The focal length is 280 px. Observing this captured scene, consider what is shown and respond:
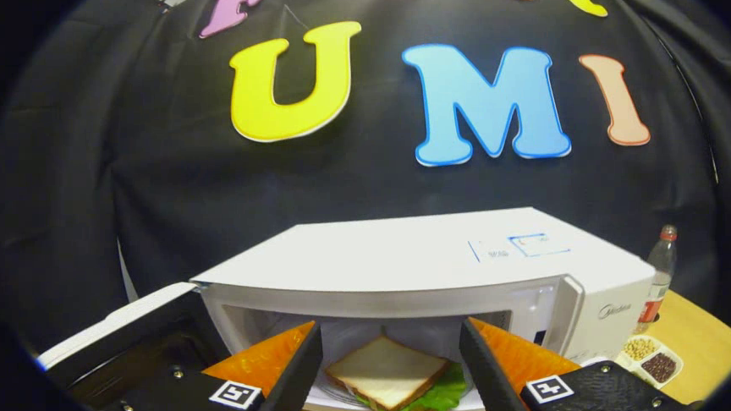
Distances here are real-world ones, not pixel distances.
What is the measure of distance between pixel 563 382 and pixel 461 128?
0.512 m

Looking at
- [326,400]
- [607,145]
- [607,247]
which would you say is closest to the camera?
[607,247]

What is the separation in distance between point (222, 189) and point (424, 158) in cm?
45.6

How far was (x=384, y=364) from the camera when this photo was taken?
0.911ft

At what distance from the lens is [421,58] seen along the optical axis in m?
0.492

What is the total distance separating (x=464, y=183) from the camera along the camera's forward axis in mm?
493

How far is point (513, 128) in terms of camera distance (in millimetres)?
471

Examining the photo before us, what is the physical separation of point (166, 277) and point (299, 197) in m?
0.486

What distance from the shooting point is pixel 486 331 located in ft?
0.399

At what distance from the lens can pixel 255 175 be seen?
55.5 cm

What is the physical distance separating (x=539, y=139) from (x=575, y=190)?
0.489 feet

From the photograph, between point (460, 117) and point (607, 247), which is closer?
point (607, 247)

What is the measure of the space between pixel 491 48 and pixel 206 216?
79.8 centimetres

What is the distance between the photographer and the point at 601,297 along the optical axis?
125 mm

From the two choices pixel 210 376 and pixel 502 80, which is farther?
pixel 502 80

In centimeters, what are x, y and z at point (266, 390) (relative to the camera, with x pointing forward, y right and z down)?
(7.5, -3.9, 7.8)

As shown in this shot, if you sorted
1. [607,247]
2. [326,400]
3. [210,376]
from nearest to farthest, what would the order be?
[210,376] → [607,247] → [326,400]

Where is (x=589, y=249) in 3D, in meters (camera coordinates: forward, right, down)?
(0.197, 0.218, 0.048)

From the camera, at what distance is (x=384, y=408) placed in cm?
20.7

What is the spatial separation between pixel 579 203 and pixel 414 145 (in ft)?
1.260

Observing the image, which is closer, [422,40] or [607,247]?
[607,247]

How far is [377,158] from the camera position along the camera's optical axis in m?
0.517

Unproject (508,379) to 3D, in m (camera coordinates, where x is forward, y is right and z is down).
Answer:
(0.074, 0.054, 0.077)
